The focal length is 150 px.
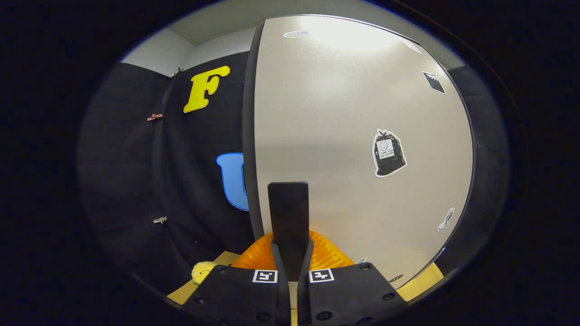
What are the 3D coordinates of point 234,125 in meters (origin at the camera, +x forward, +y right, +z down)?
(0.593, -0.260, -0.221)

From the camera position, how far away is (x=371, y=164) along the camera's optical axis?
130 mm

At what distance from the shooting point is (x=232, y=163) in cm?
60.6

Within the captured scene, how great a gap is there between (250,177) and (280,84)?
0.353 ft

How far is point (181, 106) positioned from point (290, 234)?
0.942m

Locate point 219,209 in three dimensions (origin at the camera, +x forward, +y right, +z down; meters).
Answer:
(0.642, -0.369, 0.232)

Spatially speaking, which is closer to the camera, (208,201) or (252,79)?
(252,79)

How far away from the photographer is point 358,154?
0.129 metres

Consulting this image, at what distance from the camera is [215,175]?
63.0cm

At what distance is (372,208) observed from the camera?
13.5cm

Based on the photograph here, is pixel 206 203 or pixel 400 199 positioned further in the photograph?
pixel 206 203

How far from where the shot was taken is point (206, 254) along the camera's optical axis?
60.6 centimetres

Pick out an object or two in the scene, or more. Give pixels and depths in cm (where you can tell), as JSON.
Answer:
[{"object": "shoe cabinet door", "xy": [344, 108]}, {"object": "black bag", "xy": [388, 153]}, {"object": "flat black handle", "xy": [287, 213], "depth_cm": 10.7}]

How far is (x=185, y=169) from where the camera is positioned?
24.79 inches

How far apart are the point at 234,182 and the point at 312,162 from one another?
0.561 m

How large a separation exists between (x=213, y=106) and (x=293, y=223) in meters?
0.742

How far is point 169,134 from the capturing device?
0.605 metres
